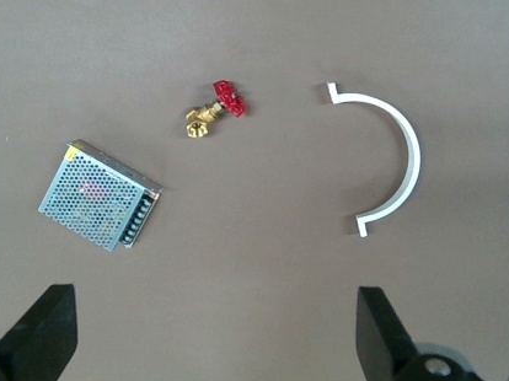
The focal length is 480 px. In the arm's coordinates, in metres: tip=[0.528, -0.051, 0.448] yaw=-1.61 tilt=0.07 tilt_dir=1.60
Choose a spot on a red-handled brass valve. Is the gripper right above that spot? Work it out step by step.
Red-handled brass valve: at (230, 102)
Spot straight below the gripper: (262, 148)
Offset right in the picture: about -0.035 m
Offset up in the picture: about 0.062 m
Picture right, in the arm's axes = (cos(yaw), sin(yaw)) = (cos(-1.61), sin(-1.61)) = (-0.039, -0.999)
Picture up, in the arm's axes = (-sin(yaw), cos(yaw)) = (0.999, -0.039)
Move = offset right * picture right + offset up * picture up = -0.035 * (-0.039, -0.999) + 0.062 * (0.999, -0.039) = (0.063, 0.033) m
Target = tip + move = (0.528, -0.051) + (0.063, 0.033) = (0.591, -0.018) m
Length of the move = sqrt(0.063^2 + 0.033^2) = 0.071 m
Lined up (within 0.02 m)? 0.071 >= 0.02, so no
